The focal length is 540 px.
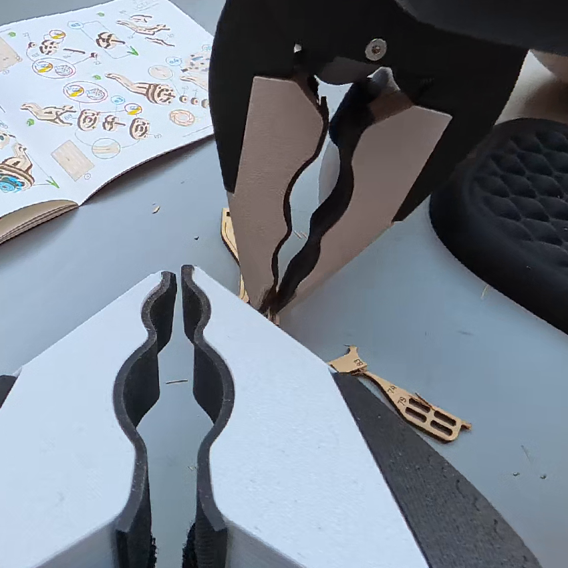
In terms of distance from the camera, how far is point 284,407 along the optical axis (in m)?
0.089

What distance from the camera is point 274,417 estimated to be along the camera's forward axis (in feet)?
0.283

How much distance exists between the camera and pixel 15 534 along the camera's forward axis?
6.1cm

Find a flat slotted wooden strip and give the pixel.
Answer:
[401,400]

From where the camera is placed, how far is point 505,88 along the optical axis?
0.181 meters
